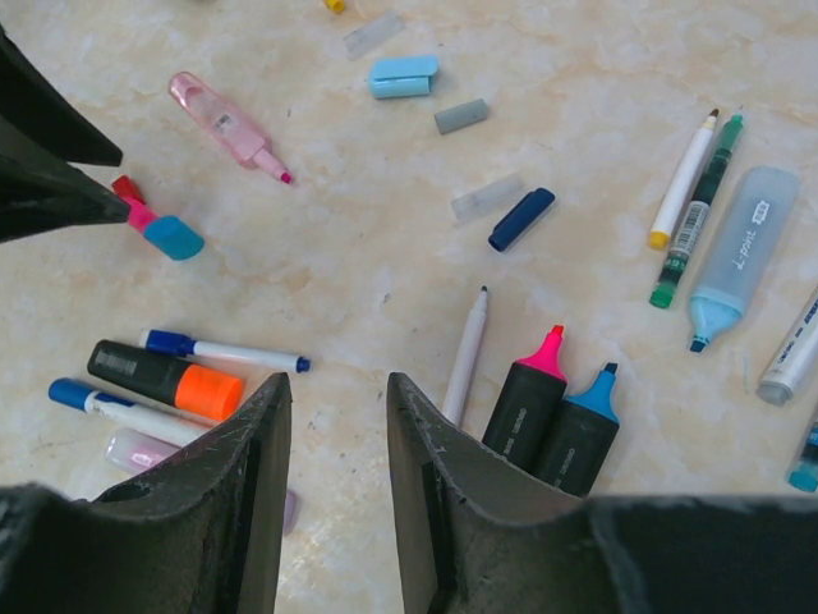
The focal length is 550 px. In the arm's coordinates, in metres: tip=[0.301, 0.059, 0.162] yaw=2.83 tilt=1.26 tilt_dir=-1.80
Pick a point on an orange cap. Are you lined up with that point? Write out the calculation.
Orange cap: at (208, 389)
Going straight down, the gripper lands at: (414, 455)
Error right in the picture ≈ -0.113 m
Error up in the picture ≈ 0.036 m
Picture right, in the arm's axes = (cos(yaw), sin(yaw)) = (cos(2.83), sin(2.83)) = (-0.952, 0.307)
Picture up, in the arm's axes = (-sin(yaw), cos(yaw)) = (-0.307, -0.952)
Move = error right · picture right + error up · picture up = -0.113 · (-0.952, 0.307) + 0.036 · (-0.307, -0.952) = (0.097, -0.069) m
New position = tip + move = (0.301, 0.059) + (0.097, -0.069) = (0.398, -0.010) m
Length of the move = √(0.097² + (-0.069)²) = 0.119 m
Lined up (within 0.02 m)? 0.119 ≥ 0.02, so no
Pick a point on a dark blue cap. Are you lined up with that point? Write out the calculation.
Dark blue cap: at (536, 201)
Going straight down, the gripper lands at: (414, 455)
Error right in the picture ≈ 0.074 m
Error up in the picture ≈ 0.131 m
Picture right, in the arm's axes = (cos(yaw), sin(yaw)) = (cos(2.83), sin(2.83)) = (-0.952, 0.307)
Picture up, in the arm's axes = (-sin(yaw), cos(yaw)) = (-0.307, -0.952)
Move = error right · picture right + error up · picture up = 0.074 · (-0.952, 0.307) + 0.131 · (-0.307, -0.952) = (-0.111, -0.102) m
New position = tip + move = (0.301, 0.059) + (-0.111, -0.102) = (0.190, -0.043) m
Length of the move = √((-0.111)² + (-0.102)²) = 0.151 m
Lined up (within 0.02 m)? 0.151 ≥ 0.02, so no
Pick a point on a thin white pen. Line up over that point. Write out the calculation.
Thin white pen: at (694, 156)
Going straight down, the gripper lands at: (414, 455)
Error right in the picture ≈ 0.157 m
Error up in the picture ≈ 0.147 m
Picture right, in the arm's axes = (cos(yaw), sin(yaw)) = (cos(2.83), sin(2.83)) = (-0.952, 0.307)
Picture up, in the arm's axes = (-sin(yaw), cos(yaw)) = (-0.307, -0.952)
Move = error right · picture right + error up · picture up = 0.157 · (-0.952, 0.307) + 0.147 · (-0.307, -0.952) = (-0.195, -0.092) m
New position = tip + move = (0.301, 0.059) + (-0.195, -0.092) = (0.106, -0.033) m
Length of the move = √((-0.195)² + (-0.092)²) = 0.216 m
Lined up already (within 0.02 m)? 0.216 ≥ 0.02, so no
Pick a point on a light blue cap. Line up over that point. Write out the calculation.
Light blue cap: at (400, 76)
Going straight down, the gripper lands at: (414, 455)
Error right in the picture ≈ 0.003 m
Error up in the picture ≈ 0.229 m
Picture right, in the arm's axes = (cos(yaw), sin(yaw)) = (cos(2.83), sin(2.83)) = (-0.952, 0.307)
Picture up, in the arm's axes = (-sin(yaw), cos(yaw)) = (-0.307, -0.952)
Move = error right · picture right + error up · picture up = 0.003 · (-0.952, 0.307) + 0.229 · (-0.307, -0.952) = (-0.073, -0.217) m
New position = tip + move = (0.301, 0.059) + (-0.073, -0.217) = (0.228, -0.158) m
Length of the move = √((-0.073)² + (-0.217)²) = 0.229 m
Lined up already (within 0.02 m)? 0.229 ≥ 0.02, so no
